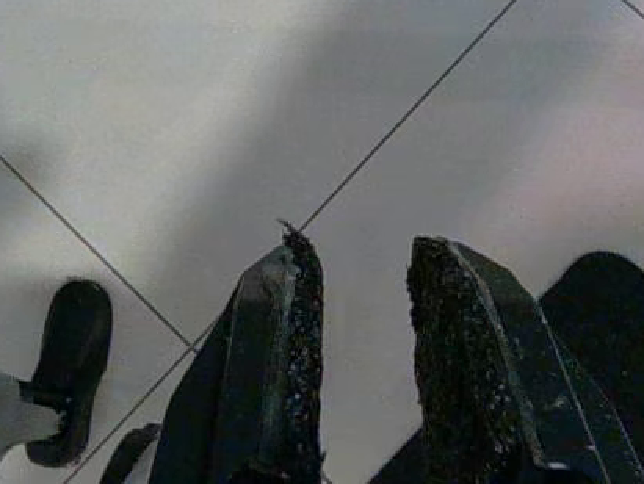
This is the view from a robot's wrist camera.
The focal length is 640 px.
i need the depth for pixel column 611, row 278
approximately 661 millimetres

depth of pixel column 411, row 104
approximately 694 millimetres

What distance separates pixel column 602, row 204 from the camera?
approximately 674 millimetres

Tell me how far into the scene pixel column 177, row 105 sits, measured from the camera.
approximately 713 millimetres

